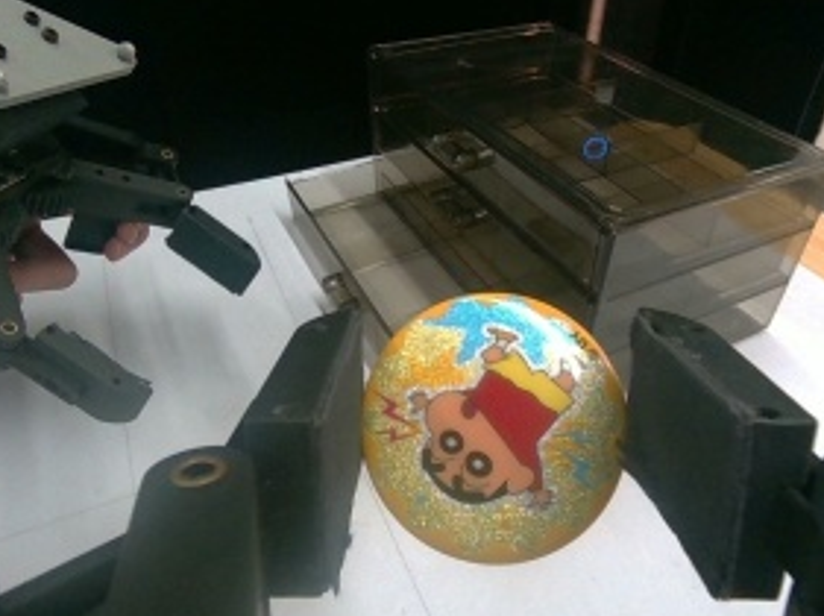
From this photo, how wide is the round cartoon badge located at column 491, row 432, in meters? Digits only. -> 0.036
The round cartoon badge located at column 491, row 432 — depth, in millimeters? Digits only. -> 84
